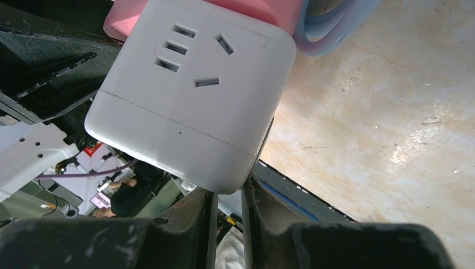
How big is the gap between the gripper tips and the white plug at pixel 182,110 in meters? -> ~0.072 m
